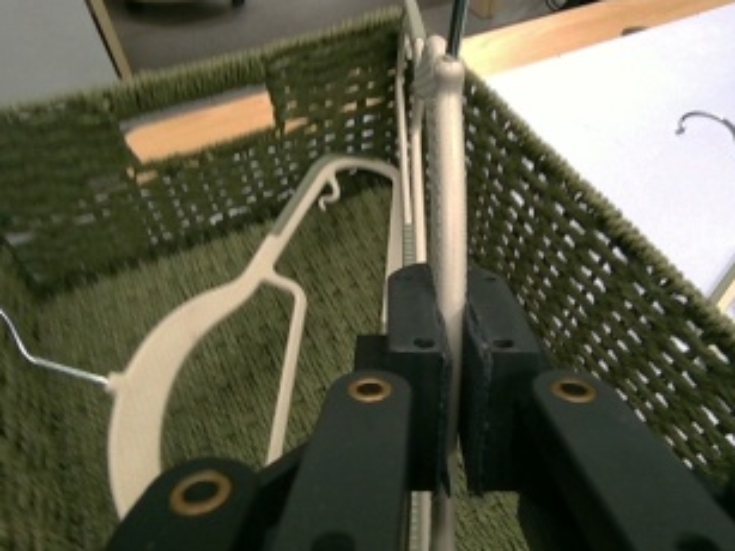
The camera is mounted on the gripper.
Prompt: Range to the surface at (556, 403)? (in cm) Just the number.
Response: 7

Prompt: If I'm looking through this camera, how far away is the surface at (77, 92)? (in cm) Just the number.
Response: 26

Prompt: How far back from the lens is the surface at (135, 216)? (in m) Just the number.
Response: 0.32

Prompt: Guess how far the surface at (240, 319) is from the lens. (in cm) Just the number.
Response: 31

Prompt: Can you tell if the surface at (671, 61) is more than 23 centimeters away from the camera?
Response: yep

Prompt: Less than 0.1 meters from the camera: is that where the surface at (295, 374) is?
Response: nope

